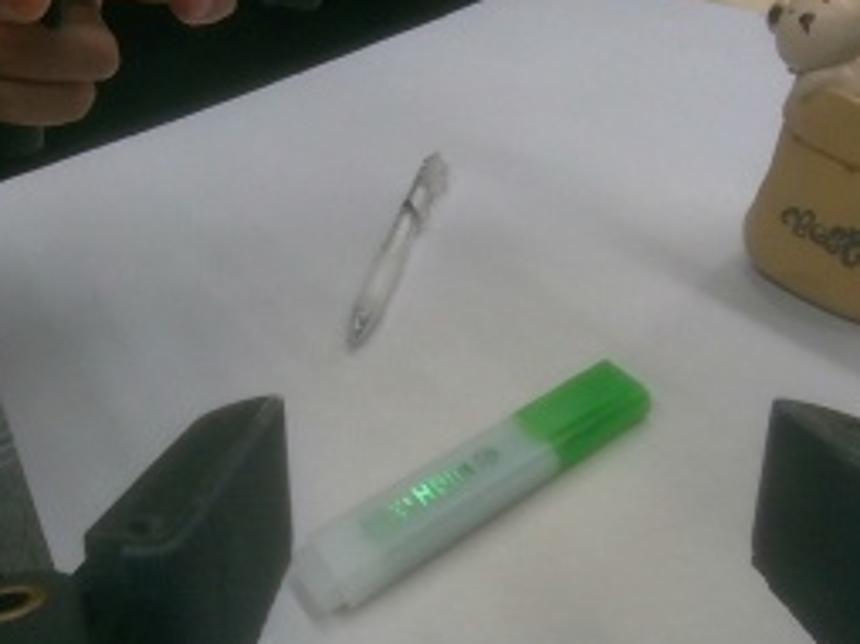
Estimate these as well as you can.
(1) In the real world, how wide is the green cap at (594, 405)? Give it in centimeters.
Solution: About 2.3 centimeters across.
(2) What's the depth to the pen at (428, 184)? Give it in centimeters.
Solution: It's roughly 36.4 centimeters from the lens.
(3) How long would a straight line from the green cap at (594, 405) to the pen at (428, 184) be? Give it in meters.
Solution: 0.179 meters
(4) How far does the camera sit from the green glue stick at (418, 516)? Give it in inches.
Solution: 8.3 inches from the camera.
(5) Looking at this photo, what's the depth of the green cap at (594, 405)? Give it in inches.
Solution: Approximately 9.2 inches.
